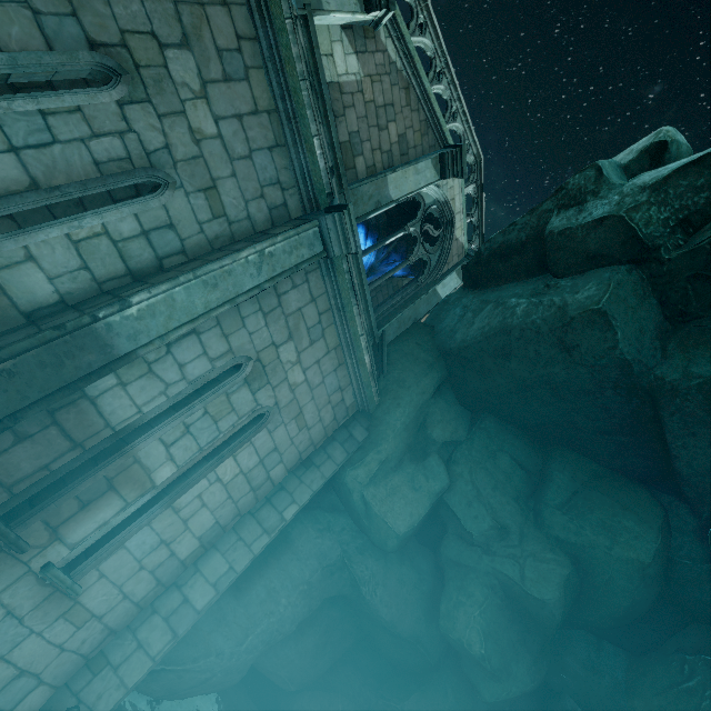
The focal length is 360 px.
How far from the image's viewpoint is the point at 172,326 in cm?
379

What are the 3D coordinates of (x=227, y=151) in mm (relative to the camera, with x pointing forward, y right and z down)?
(4383, -1582, -2513)

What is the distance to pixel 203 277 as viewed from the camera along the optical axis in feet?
12.9

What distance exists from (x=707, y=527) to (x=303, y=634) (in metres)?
7.46

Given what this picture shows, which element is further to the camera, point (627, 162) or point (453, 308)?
point (453, 308)

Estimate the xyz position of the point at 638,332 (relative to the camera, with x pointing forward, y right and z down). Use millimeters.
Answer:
(5105, 4060, -327)

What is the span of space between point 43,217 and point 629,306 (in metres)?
7.63

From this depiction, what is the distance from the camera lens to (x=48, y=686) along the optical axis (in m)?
4.10

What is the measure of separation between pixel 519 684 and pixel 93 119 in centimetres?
1007

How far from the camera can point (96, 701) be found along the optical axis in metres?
4.26

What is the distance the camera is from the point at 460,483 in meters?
7.11

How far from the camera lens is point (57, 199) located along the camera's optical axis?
334 cm

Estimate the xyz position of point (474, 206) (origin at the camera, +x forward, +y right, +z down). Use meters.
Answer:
(11.59, 3.89, -4.87)

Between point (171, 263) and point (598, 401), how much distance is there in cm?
676

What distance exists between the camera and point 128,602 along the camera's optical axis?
181 inches

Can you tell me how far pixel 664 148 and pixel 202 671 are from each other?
12039 mm

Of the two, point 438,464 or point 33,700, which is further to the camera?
point 438,464

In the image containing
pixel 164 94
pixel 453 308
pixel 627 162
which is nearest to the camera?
pixel 164 94

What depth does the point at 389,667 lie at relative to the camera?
8.91 metres

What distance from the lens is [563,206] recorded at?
6.84 metres

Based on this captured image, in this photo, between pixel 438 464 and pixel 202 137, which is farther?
pixel 438 464

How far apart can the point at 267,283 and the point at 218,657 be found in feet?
19.9

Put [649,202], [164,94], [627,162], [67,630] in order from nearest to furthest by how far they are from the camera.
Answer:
[164,94] → [67,630] → [649,202] → [627,162]
